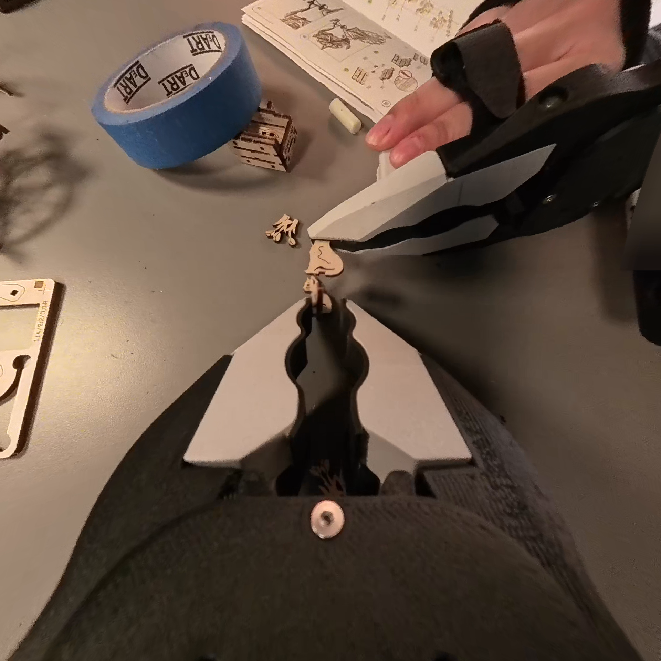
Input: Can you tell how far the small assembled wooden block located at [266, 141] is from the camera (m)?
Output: 0.160 meters.
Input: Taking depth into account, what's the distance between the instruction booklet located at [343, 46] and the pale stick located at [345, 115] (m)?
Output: 0.075 meters.
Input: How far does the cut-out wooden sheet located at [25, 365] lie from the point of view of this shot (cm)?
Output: 14.1 centimeters.
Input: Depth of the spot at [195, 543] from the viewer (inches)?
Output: 1.8 inches.
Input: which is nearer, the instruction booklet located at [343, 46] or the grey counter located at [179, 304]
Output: The grey counter.
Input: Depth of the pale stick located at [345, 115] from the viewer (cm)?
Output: 19.7 centimeters.
